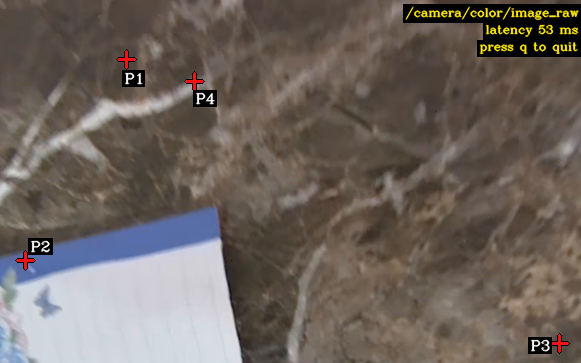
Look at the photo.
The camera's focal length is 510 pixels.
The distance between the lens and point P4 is 19.0 centimetres.
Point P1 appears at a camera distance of 19.2 centimetres.
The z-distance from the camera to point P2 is 18.5 centimetres.
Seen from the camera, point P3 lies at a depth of 18.0 centimetres.
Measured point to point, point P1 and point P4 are 2.9 centimetres apart.
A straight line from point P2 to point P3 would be 19.1 centimetres long.
